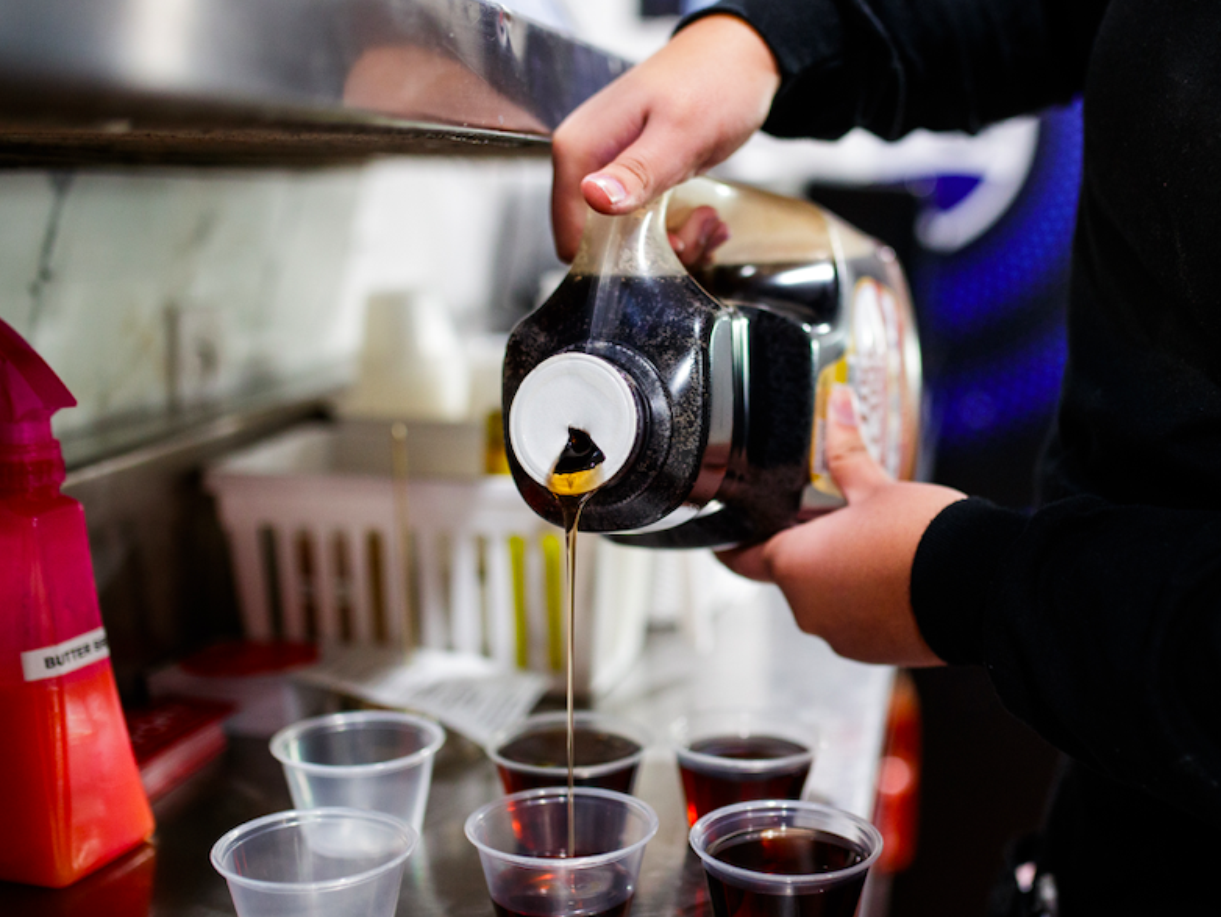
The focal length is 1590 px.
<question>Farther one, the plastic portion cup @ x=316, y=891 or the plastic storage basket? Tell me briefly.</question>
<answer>The plastic storage basket lies farther out.</answer>
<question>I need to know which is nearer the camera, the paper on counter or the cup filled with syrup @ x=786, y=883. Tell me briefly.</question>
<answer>It looks like the cup filled with syrup is nearer.</answer>
